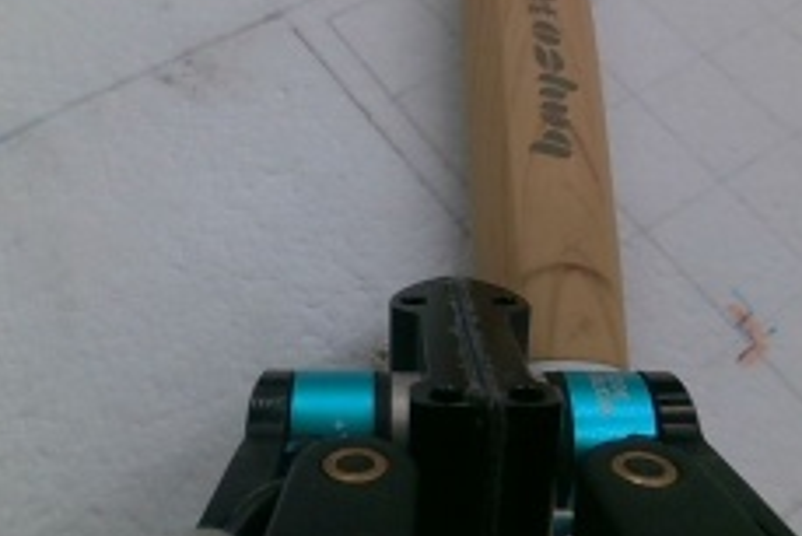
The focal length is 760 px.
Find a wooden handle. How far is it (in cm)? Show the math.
Location: (534, 103)
Endpoints: (470, 135), (602, 121)
Span in pixels = √((602 − 470)² + (135 − 121)²) = 133 px
Actual span ≈ 2.1 cm
Depth = focal length × actual span / span in pixels = 760 × 2.1 / 133 = 12.0 cm
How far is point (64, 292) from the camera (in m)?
0.12
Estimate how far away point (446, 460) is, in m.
0.08
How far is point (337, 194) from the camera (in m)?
0.14
